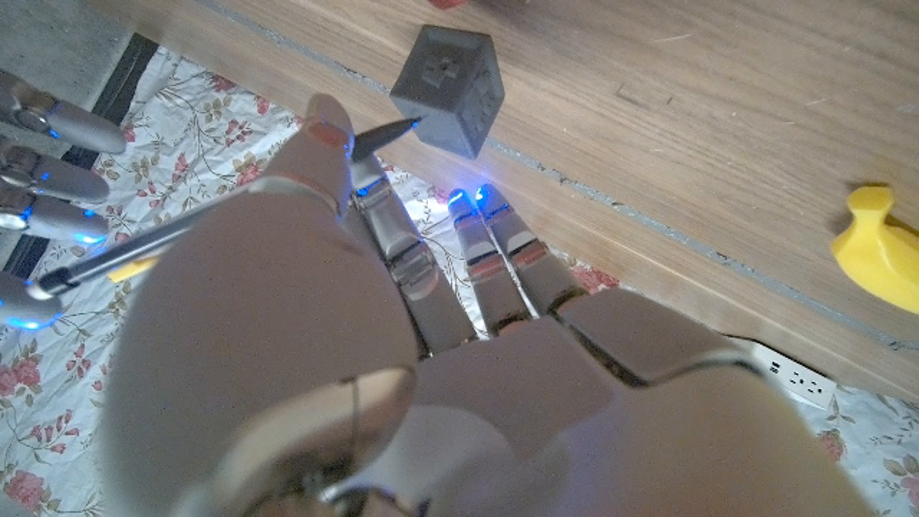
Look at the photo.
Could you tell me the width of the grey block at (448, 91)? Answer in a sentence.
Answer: From the image, the width of the grey block at (448, 91) is estimated at 7.1 centimetres.
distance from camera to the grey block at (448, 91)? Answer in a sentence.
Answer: Measured from the camera, the grey block at (448, 91) is 20.7 centimetres away.
